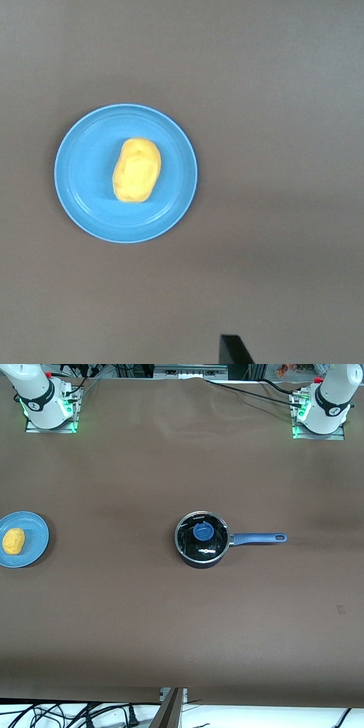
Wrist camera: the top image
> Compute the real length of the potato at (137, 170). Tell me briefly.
It comes to about 88 millimetres.
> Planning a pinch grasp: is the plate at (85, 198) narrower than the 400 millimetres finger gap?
yes
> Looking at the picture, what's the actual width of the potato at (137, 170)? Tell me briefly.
I'd put it at 59 millimetres.
